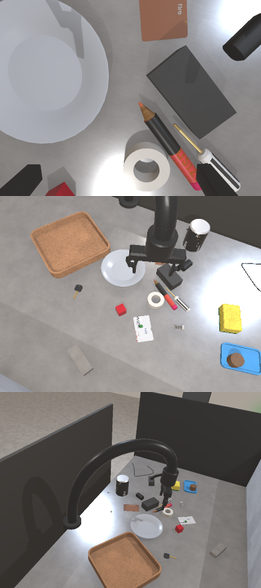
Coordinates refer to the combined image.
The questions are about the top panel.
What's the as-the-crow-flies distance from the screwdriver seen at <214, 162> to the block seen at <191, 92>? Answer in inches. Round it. 4
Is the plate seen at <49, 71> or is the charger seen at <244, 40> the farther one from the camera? plate
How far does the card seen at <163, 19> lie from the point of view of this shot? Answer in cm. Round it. 19
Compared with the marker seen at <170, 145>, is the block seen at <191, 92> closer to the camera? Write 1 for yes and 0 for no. 1
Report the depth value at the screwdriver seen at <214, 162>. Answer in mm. 196
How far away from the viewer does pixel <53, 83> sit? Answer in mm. 200
